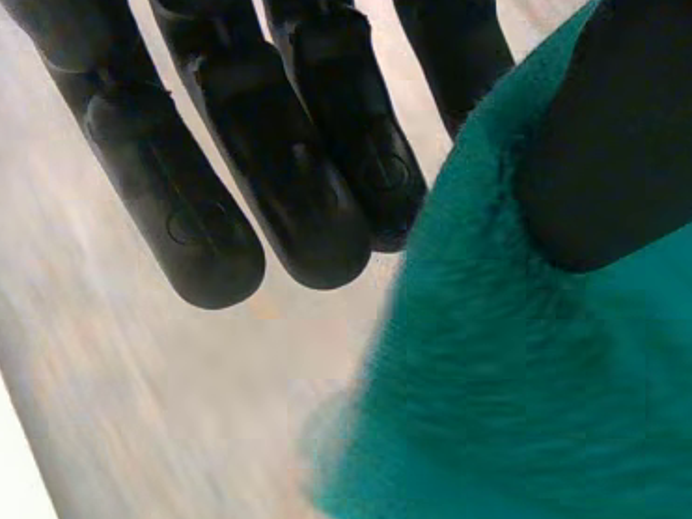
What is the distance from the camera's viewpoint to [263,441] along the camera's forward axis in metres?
0.584

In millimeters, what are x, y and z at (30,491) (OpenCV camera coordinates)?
(-247, 184, 588)

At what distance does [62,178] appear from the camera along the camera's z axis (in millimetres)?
665

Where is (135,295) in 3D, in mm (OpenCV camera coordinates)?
(-175, 31, 630)

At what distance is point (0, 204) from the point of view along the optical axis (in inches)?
26.18

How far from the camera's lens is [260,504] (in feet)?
1.873

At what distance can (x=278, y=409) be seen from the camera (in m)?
0.589

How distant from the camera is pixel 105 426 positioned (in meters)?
0.607

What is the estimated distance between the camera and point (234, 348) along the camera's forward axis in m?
0.608

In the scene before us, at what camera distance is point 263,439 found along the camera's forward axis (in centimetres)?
58.5

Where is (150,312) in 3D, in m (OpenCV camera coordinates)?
(-0.162, 0.045, 0.625)

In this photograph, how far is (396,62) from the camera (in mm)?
662

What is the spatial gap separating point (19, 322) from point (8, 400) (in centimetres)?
6.7

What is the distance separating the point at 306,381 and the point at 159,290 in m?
0.147

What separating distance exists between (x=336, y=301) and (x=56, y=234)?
25.2 centimetres
